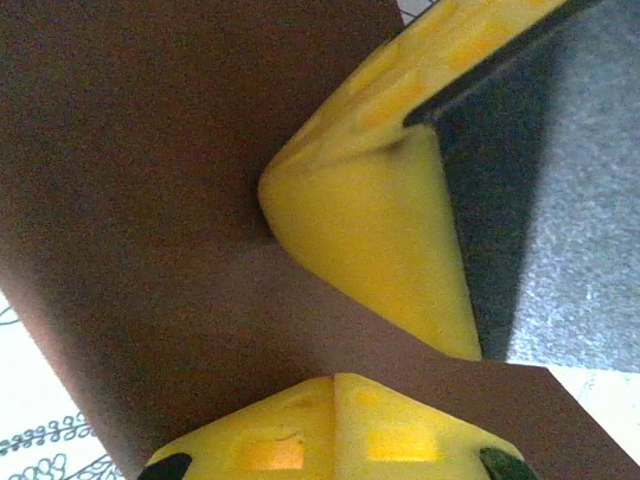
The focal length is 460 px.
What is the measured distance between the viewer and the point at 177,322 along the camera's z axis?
0.073 meters

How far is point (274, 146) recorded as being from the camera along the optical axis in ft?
0.269

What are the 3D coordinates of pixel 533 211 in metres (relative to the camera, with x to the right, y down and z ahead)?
(0.023, -0.003, 0.050)

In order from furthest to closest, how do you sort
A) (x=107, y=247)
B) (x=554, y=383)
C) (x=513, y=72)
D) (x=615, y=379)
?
(x=615, y=379), (x=554, y=383), (x=107, y=247), (x=513, y=72)

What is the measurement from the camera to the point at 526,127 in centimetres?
4.4

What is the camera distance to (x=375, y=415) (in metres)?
0.074

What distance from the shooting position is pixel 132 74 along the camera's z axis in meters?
0.066

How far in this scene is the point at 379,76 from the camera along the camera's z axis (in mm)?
74

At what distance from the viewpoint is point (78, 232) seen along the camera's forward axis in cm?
6.4

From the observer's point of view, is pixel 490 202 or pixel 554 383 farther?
pixel 554 383

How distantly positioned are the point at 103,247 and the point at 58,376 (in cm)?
1.9

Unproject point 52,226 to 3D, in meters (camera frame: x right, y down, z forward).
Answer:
(-0.036, -0.002, 0.062)

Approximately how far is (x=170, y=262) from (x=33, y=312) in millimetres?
19

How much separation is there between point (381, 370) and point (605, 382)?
0.432 ft

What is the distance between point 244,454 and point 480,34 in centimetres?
6.5

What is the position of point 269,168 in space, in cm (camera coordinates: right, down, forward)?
(-0.8, -1.2, 7.7)

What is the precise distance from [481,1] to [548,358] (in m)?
0.049

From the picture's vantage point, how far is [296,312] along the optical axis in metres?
0.087

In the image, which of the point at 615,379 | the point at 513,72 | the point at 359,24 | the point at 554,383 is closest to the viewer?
the point at 513,72

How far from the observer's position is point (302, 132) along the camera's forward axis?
0.080 meters

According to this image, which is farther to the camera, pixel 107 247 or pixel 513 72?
pixel 107 247

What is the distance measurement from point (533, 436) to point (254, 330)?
0.373 feet

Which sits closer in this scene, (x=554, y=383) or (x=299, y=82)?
(x=299, y=82)
